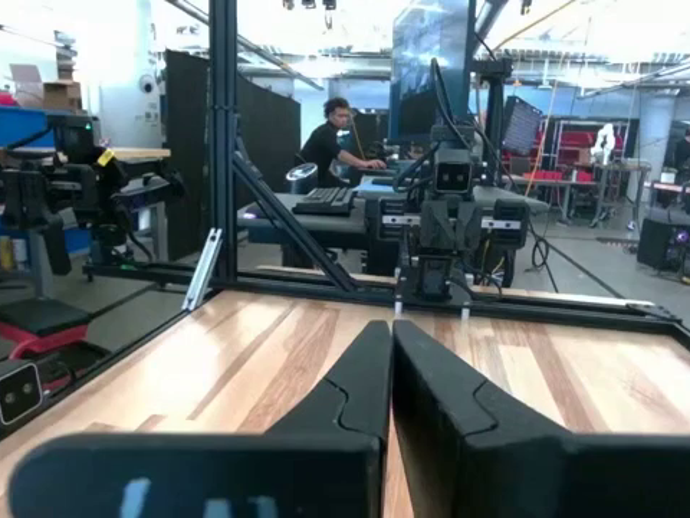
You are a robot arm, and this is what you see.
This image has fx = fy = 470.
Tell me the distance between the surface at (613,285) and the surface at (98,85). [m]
About 4.69 m.

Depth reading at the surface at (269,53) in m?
About 4.77 m.

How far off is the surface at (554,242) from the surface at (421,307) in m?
About 4.98 m.

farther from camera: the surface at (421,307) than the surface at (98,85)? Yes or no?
No.

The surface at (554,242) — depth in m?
About 5.20 m.

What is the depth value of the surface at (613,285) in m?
About 4.02 m.

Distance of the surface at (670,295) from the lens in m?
About 3.83 m.

